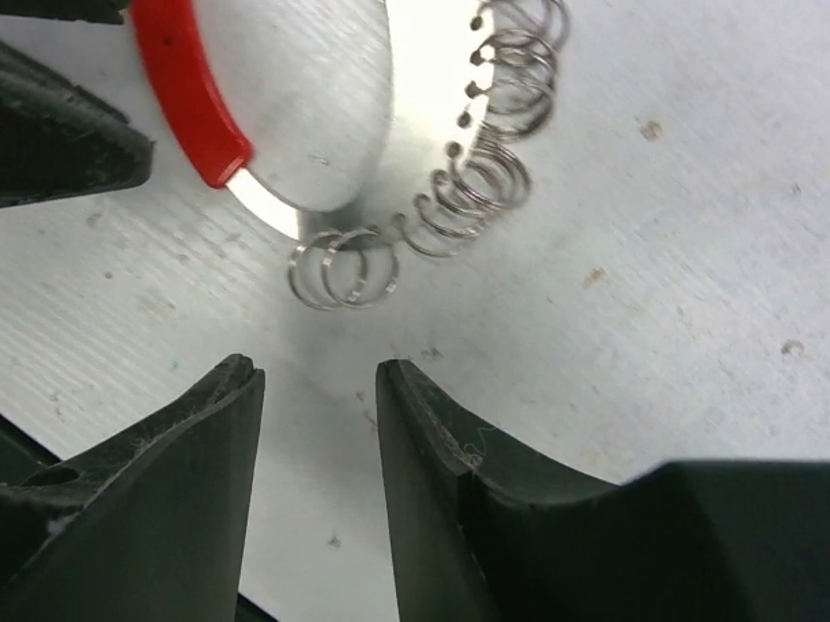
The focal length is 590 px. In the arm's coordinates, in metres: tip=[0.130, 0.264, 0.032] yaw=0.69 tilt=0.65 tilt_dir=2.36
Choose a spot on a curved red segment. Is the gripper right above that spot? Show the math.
Curved red segment: pixel (214, 142)
Going straight down, the gripper lands at: (324, 332)
Error right in the image ≈ -0.031 m
Error up in the image ≈ 0.055 m
Image right, in the arm's axes = (cos(yaw), sin(yaw)) = (cos(0.69), sin(0.69)) = (0.771, 0.637)
Image up, in the arm's axes = (-sin(yaw), cos(yaw)) = (-0.637, 0.771)
Move = error right × image right + error up × image up = -0.031 × (0.771, 0.637) + 0.055 × (-0.637, 0.771) = (-0.059, 0.023) m
Goal = tip + move = (0.130, 0.264) + (-0.059, 0.023) = (0.071, 0.287) m
Length of the move = √((-0.059)² + 0.023²) = 0.063 m
Lined up (within 0.02 m)? 0.063 ≥ 0.02, so no
